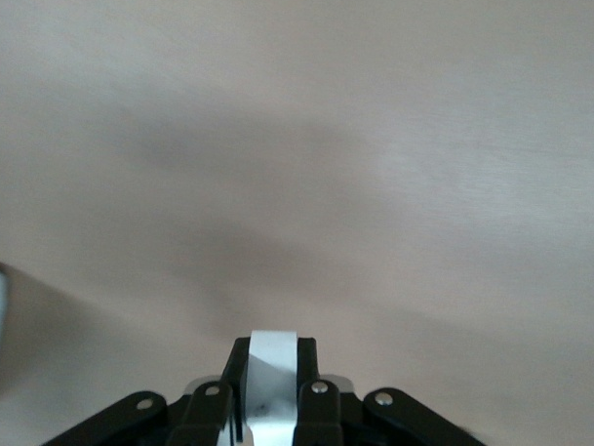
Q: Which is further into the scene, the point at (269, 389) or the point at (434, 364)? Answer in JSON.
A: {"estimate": "point at (434, 364)"}
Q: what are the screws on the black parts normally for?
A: They're for fastening parts together.
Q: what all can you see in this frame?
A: A black gripper with screws and a pale piece at its center, a plain greyish surface, and a bit of something pale at the left edge.
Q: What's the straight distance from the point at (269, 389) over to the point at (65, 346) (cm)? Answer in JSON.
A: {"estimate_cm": 22.4}
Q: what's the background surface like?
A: plain, smooth, greyish-beige surface
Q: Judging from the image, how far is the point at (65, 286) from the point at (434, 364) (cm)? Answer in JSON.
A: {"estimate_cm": 26.3}
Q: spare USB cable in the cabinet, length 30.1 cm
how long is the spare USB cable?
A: The spare USB cable is 30.1 cm long.
